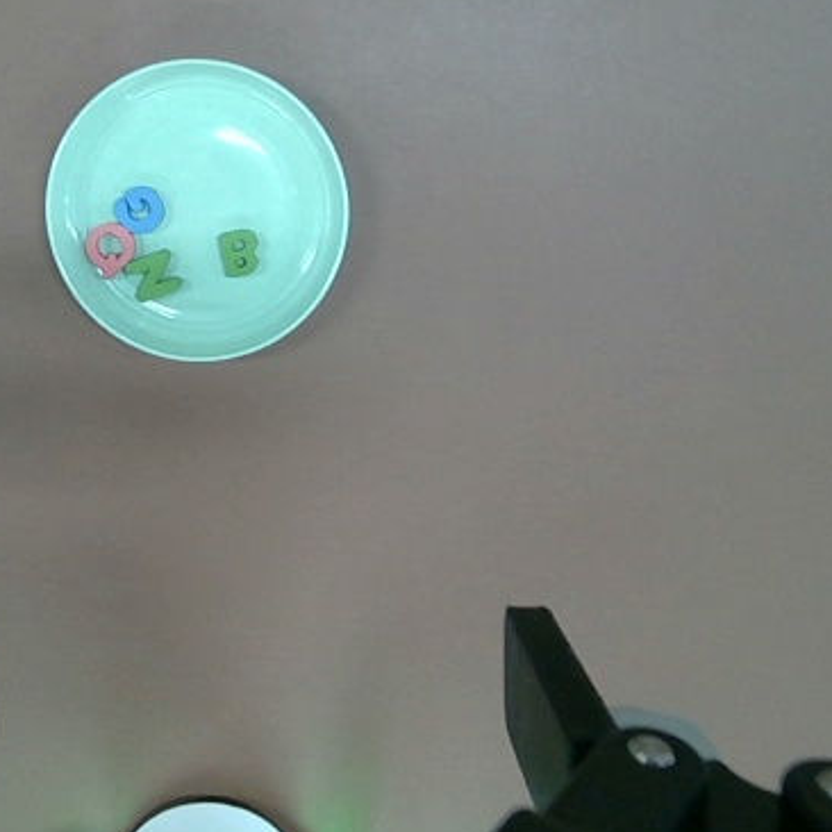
[request] Could you tell me the width of the green plate at pixel (x=253, y=132)? (in cm) Leave out the unit.
[reply] 20.1
[request] What's the camera's distance to the green plate at pixel (x=253, y=132)? (in cm) Leave out the unit.
[reply] 58.9
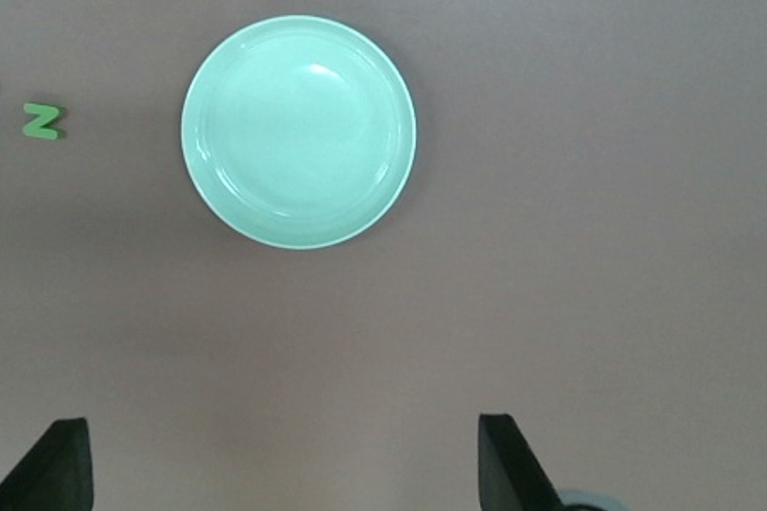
[request] Could you tell me the width of the pale green plate at pixel (x=299, y=131)? (in cm) Leave out the unit.
[reply] 20.1
[request] What's the camera's distance to the pale green plate at pixel (x=299, y=131)? (in cm) Leave out the unit.
[reply] 57.6
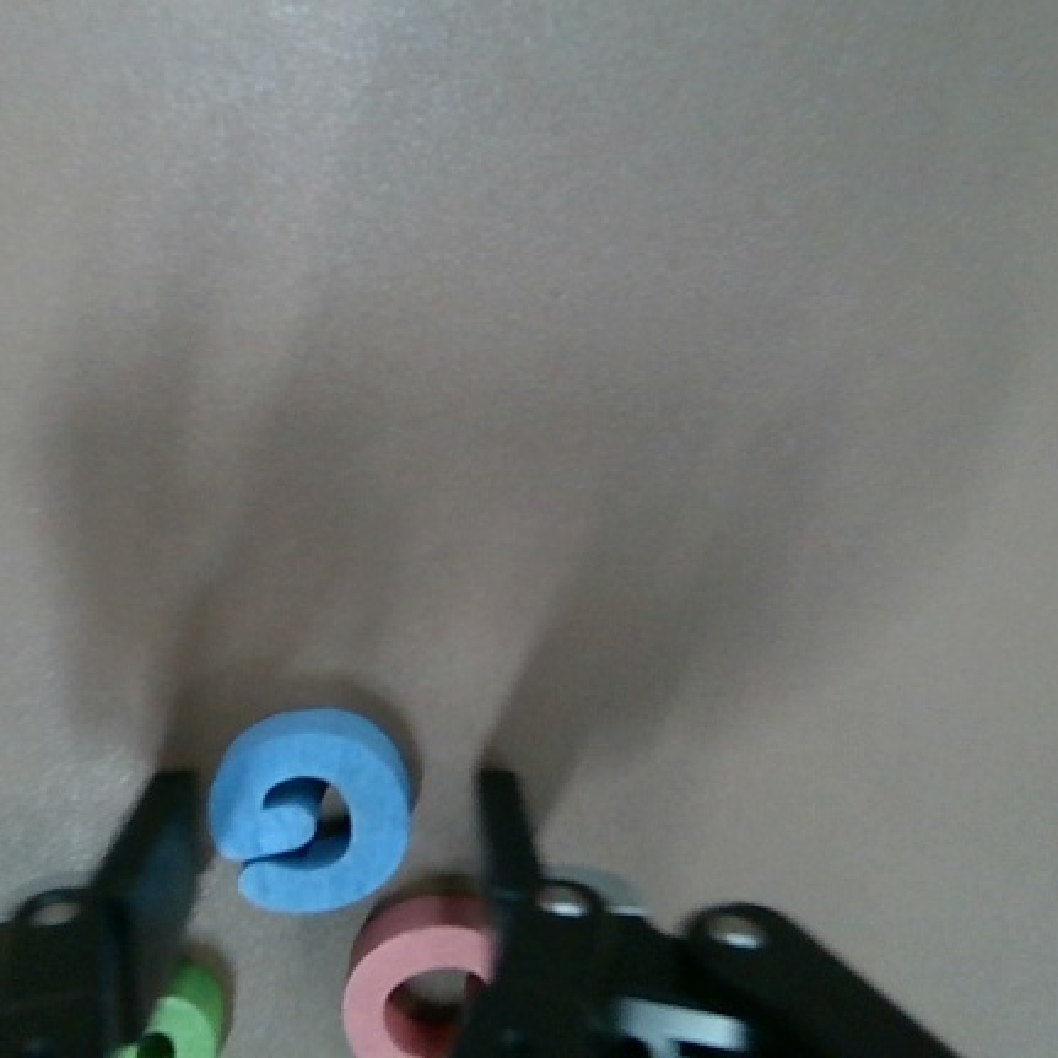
[request] Could you tell me the width of the blue letter at pixel (x=310, y=808)? (in cm) Leave out the unit.
[reply] 3.2
[request] What's the camera's distance to the green letter at pixel (x=180, y=1022)? (in cm) Leave out the unit.
[reply] 15.5
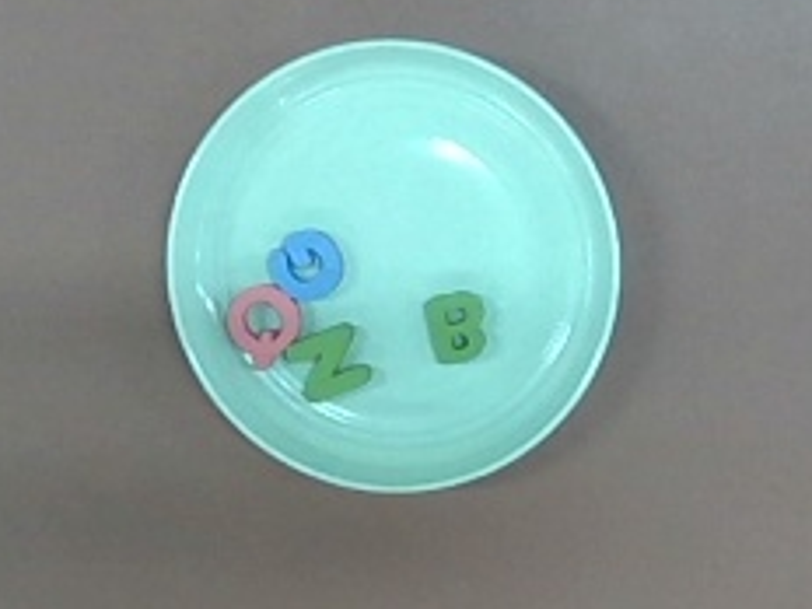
[request] What's the camera's distance to the pale green plate at pixel (x=442, y=166)? (in cm) Leave out the unit.
[reply] 60.5
